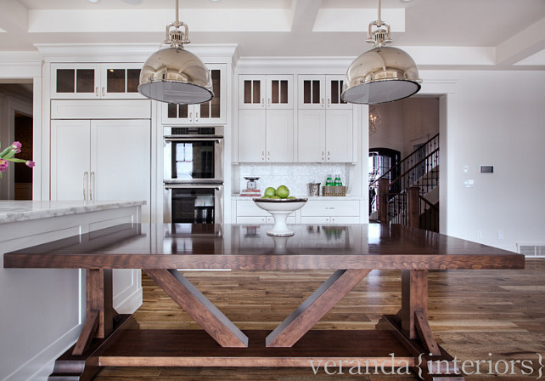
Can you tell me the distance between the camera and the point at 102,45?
3.69m

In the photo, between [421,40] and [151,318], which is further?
[421,40]

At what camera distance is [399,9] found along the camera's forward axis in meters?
3.28

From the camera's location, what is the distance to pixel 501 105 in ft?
14.6

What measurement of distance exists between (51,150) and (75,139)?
1.09 ft

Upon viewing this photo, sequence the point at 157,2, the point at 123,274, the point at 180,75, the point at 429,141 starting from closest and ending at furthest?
1. the point at 180,75
2. the point at 123,274
3. the point at 157,2
4. the point at 429,141

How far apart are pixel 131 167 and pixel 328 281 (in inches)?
119

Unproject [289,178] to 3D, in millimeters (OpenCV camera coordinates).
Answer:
(250, -177, 4465)

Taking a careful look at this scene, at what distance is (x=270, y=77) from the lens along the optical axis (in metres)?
4.13

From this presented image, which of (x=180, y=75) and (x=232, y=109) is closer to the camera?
(x=180, y=75)

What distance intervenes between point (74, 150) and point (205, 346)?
329cm

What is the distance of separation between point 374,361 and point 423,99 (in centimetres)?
799

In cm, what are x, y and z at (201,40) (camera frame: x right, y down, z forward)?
(-81, -171, 354)

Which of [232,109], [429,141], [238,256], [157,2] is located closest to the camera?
[238,256]

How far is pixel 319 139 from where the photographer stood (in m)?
4.13

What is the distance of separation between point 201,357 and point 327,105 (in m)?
3.41

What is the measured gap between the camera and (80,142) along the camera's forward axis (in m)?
3.81

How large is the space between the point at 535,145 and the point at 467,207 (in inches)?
52.7

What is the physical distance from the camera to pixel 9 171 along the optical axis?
564 centimetres

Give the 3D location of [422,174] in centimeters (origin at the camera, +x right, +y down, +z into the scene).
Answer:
(373, -39, 773)

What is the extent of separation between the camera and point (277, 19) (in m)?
3.34

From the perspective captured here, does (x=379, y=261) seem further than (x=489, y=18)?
No

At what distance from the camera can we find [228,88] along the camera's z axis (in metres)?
3.77
